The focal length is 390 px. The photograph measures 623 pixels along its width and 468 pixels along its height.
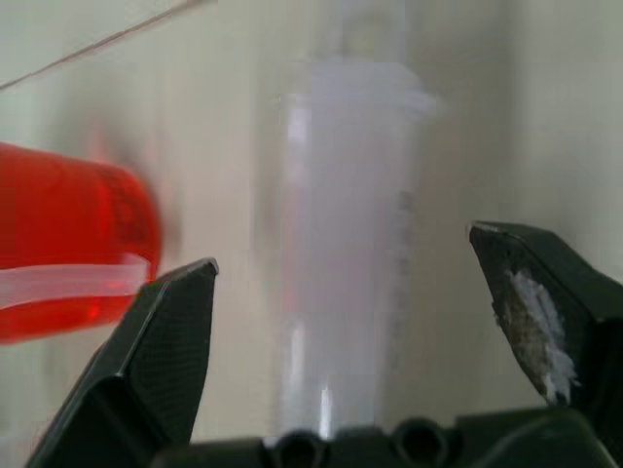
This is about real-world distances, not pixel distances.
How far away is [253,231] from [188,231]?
42 mm

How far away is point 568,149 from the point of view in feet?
0.335

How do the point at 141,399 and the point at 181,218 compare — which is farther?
the point at 181,218

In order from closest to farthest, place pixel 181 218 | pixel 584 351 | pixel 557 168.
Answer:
pixel 584 351
pixel 557 168
pixel 181 218

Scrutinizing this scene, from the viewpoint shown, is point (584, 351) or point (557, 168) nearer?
point (584, 351)

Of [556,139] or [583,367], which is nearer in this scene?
[583,367]

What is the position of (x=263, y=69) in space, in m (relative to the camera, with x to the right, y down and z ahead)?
(-0.016, -0.061, 0.144)

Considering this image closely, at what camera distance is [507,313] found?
0.081 m

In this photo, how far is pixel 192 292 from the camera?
0.087 m

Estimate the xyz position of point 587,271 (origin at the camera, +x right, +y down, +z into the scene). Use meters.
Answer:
(0.049, 0.007, 0.066)

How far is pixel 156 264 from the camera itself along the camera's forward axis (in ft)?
0.595

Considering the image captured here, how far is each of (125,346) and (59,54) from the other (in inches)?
8.92

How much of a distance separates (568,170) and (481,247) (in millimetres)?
36

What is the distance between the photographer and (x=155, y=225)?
0.180 m

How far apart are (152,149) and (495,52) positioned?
147mm

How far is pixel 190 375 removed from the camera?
7.8 centimetres

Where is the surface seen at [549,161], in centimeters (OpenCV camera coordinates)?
(6.6, -2.0, 10.4)

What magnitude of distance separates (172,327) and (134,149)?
0.141 meters

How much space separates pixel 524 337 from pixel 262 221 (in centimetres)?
9.3

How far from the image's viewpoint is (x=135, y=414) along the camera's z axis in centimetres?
6.2

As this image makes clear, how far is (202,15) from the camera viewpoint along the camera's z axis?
16.2 cm

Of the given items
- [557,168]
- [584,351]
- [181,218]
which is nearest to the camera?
[584,351]

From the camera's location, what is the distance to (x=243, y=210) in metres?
0.154
